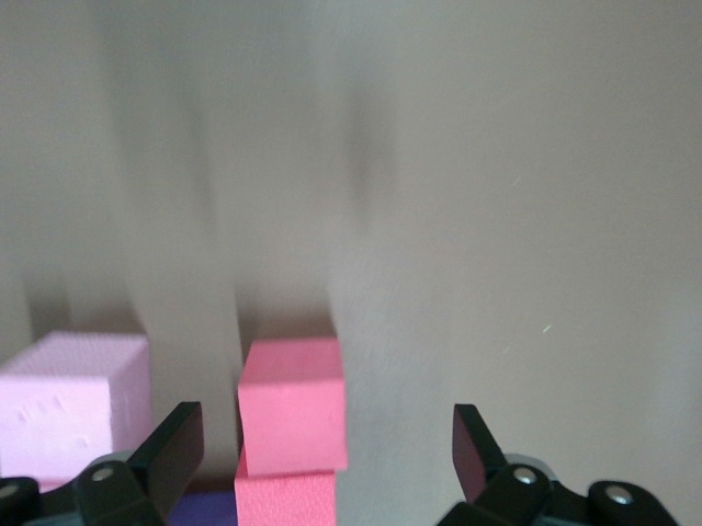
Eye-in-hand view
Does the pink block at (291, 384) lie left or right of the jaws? left
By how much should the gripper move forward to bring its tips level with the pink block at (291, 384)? about 6.1 centimetres
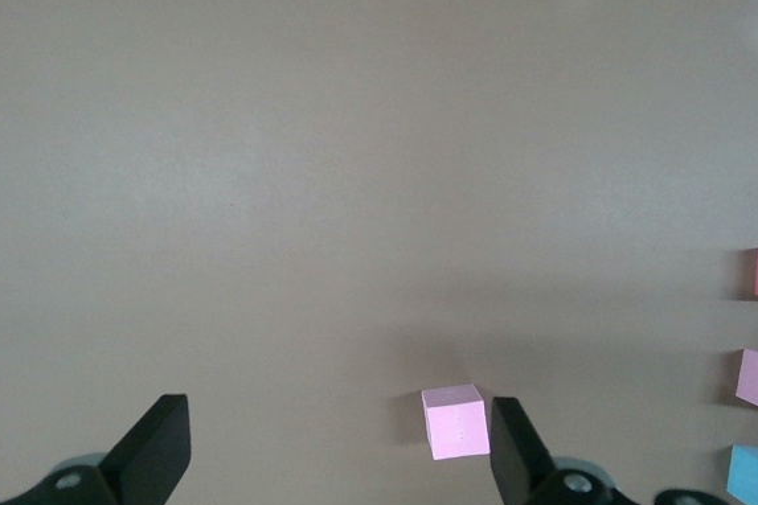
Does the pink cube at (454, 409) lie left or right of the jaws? right
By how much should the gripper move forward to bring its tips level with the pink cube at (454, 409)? about 38.3 centimetres
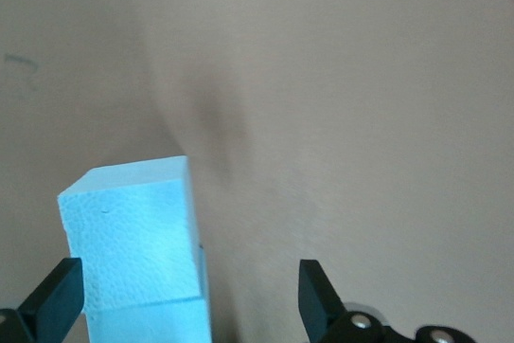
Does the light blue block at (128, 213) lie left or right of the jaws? left
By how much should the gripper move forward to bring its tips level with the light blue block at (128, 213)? about 0.9 centimetres
